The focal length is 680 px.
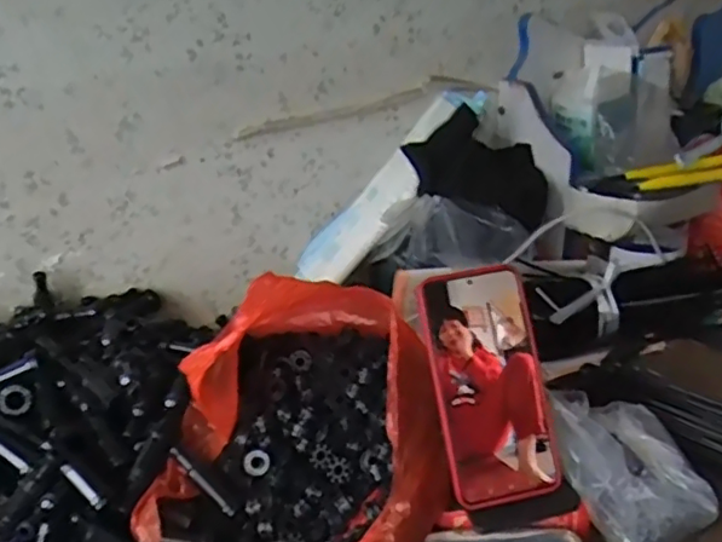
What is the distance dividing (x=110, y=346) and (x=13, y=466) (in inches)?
5.07

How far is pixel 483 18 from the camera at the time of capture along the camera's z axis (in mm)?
854

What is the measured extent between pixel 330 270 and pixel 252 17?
284mm

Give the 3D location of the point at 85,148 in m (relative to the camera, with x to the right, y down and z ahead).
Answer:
(-0.263, -0.117, 0.652)

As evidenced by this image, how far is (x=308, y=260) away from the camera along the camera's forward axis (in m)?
0.80

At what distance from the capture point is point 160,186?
71.0 cm

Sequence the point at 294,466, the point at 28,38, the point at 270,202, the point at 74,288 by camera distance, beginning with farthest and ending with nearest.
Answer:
the point at 270,202 → the point at 74,288 → the point at 28,38 → the point at 294,466

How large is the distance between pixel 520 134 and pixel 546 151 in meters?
0.05

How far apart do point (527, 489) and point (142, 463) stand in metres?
0.28

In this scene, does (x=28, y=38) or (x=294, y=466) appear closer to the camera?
(x=294, y=466)

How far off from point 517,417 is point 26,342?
0.44 m

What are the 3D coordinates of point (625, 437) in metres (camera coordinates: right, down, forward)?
(0.212, 0.133, 0.545)

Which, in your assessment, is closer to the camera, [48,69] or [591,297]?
[48,69]

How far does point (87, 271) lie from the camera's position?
690 mm

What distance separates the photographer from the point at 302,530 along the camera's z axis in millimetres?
484

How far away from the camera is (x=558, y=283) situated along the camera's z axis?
75.8 centimetres

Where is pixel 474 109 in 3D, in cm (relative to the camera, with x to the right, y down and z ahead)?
(13.8, -19.6, 82.8)

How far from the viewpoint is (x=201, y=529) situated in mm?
471

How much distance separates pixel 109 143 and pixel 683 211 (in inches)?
26.59

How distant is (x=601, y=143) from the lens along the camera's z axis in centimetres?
89.3

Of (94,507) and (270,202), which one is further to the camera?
(270,202)

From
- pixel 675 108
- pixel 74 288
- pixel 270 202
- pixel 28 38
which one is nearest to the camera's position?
pixel 28 38

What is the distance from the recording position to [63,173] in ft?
2.11
